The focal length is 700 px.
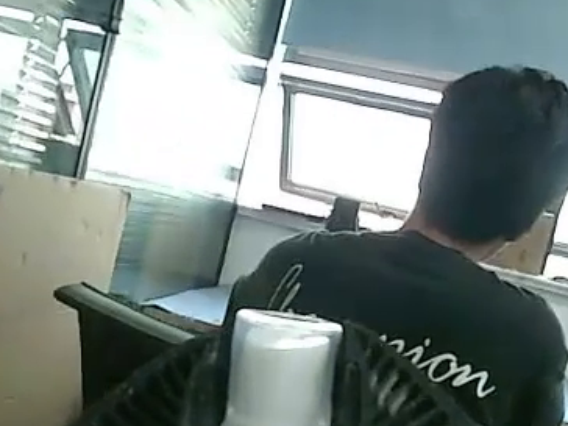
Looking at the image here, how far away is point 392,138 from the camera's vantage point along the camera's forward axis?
2.097 metres

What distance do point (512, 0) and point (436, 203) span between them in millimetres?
1400

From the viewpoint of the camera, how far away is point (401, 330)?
699 millimetres

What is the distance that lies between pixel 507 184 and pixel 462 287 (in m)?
0.121

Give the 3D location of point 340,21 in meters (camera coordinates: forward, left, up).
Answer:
(2.106, -0.168, 0.565)

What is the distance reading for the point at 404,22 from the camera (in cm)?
205.8

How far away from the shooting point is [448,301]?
707 millimetres

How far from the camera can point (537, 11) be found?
6.373 ft

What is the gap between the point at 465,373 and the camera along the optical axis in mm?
684

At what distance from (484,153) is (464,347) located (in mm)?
206

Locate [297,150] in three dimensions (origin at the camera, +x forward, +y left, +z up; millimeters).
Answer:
(2171, -41, 191)

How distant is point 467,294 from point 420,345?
0.075m

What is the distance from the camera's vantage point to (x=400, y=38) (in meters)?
2.056

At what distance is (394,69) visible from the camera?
6.703ft

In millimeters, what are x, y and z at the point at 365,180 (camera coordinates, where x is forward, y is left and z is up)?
(2114, -246, 98)

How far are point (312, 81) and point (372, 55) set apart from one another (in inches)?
7.54

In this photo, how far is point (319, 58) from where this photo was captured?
2.115m
